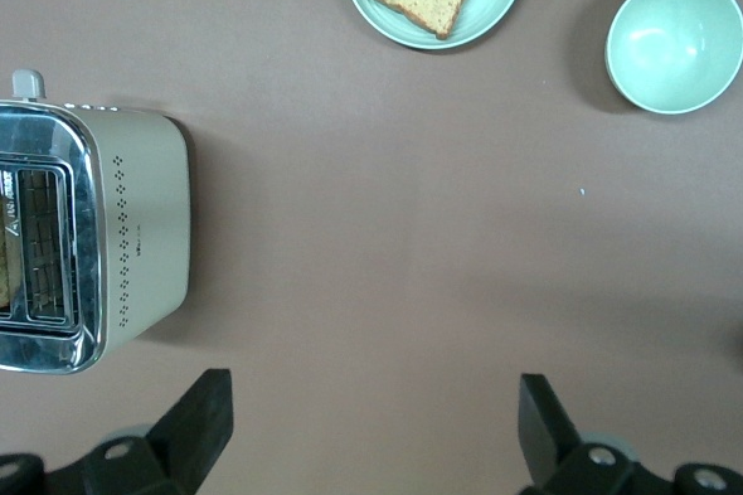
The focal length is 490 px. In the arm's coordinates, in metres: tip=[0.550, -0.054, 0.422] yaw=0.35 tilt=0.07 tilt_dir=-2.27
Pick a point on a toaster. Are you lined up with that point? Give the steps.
Toaster: pixel (93, 175)
Where the gripper would land: (421, 223)
Offset right in the picture ≈ -0.277 m
Offset up in the picture ≈ 0.070 m
Picture right, in the arm's axes = (cos(yaw), sin(yaw)) = (cos(0.35), sin(0.35)) = (0.939, 0.343)
Picture up, in the arm's axes = (-sin(yaw), cos(yaw)) = (-0.343, 0.939)
Move = offset right × picture right + offset up × picture up = -0.277 × (0.939, 0.343) + 0.070 × (-0.343, 0.939) = (-0.284, -0.029) m
Target = tip + move = (0.550, -0.054) + (-0.284, -0.029) = (0.266, -0.083) m
Length of the move = √((-0.284)² + (-0.029)²) = 0.285 m
Lined up (within 0.02 m)? 0.285 ≥ 0.02, so no
